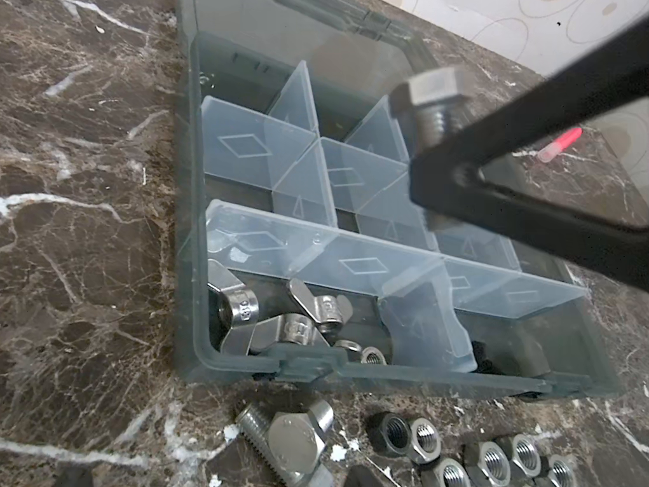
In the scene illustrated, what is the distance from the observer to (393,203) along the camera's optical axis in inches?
12.22

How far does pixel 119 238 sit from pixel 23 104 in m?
0.096

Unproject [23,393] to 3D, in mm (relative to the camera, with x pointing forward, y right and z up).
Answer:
(157, -128, -60)

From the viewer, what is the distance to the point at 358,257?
0.843 feet

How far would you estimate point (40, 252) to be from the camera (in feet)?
0.611

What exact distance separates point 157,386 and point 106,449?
35 mm

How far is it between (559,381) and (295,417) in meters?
0.183

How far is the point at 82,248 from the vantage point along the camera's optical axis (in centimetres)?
20.0

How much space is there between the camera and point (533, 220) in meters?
0.138

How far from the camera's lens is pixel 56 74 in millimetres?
238

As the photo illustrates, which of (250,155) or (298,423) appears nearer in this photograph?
(298,423)

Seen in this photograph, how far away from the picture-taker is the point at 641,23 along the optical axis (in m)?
0.117

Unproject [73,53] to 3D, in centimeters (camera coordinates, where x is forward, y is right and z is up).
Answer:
(25.3, -16.6, 11.9)

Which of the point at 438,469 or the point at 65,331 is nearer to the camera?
the point at 65,331

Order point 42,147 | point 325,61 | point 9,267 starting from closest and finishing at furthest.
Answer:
point 9,267, point 42,147, point 325,61

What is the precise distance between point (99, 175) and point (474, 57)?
57.1 cm

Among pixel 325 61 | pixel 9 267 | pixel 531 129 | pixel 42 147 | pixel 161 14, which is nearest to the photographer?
pixel 531 129

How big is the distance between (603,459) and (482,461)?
0.147m

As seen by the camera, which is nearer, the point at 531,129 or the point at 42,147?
the point at 531,129

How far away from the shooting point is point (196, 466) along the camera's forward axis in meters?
0.190

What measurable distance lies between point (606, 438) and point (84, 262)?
40.7 centimetres

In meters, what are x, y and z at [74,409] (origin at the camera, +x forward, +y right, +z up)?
(0.167, -0.109, -0.069)

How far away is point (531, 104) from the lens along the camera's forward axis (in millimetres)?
136
